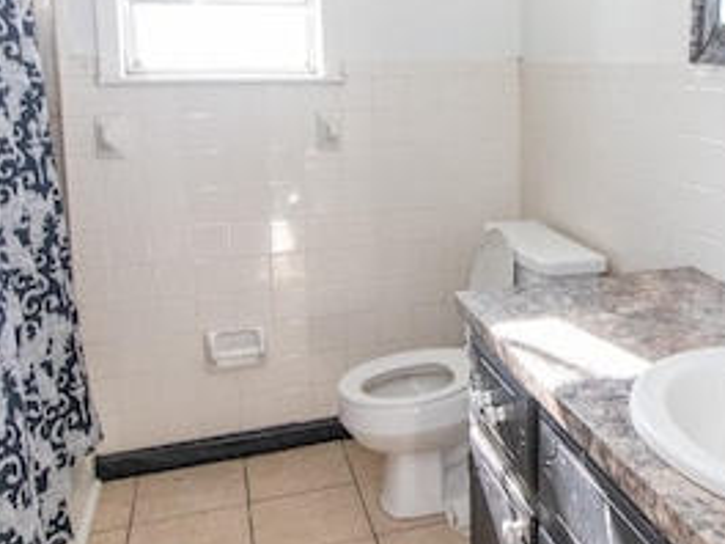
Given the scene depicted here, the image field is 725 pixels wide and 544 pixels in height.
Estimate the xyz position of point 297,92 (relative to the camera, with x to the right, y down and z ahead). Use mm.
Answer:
(-187, -580, 2509)

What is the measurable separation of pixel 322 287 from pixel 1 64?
1.23 meters

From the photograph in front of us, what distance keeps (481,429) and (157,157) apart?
142 centimetres

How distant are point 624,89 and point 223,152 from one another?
1272 millimetres

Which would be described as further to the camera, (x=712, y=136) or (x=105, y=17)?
(x=105, y=17)

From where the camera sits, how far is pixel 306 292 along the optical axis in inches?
106

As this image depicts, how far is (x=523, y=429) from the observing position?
4.29ft

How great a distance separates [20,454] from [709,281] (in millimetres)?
1383

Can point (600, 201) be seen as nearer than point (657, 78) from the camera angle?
No

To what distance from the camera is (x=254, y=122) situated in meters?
2.52

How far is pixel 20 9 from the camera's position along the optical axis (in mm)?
1855

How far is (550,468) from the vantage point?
122 cm

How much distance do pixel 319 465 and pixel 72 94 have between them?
4.50 feet

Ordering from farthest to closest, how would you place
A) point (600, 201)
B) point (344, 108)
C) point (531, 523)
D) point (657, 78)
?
point (344, 108)
point (600, 201)
point (657, 78)
point (531, 523)

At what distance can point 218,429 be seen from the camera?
278 centimetres

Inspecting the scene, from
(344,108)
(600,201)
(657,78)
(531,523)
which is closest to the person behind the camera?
(531,523)

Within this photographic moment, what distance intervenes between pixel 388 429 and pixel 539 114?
3.57 ft

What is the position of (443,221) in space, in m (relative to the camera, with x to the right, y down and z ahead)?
(0.30, -0.18, 2.69)

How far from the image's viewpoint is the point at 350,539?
7.56 feet

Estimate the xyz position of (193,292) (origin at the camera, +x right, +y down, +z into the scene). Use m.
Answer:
(-0.49, 0.05, 2.63)

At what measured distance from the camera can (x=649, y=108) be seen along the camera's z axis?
1.76 metres

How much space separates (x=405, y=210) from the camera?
2.66 m

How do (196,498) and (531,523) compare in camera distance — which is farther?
(196,498)
